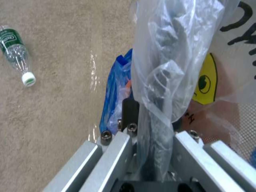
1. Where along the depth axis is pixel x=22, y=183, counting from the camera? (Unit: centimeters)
32.0 cm.
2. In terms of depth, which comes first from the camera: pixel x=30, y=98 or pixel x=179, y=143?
Pixel x=179, y=143.
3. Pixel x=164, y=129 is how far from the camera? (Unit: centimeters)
8.3 cm.
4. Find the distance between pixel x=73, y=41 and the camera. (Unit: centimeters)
47.1 cm.
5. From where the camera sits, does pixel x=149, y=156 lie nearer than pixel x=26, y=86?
Yep.
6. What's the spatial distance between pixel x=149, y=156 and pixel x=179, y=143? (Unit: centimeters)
2.1 cm.
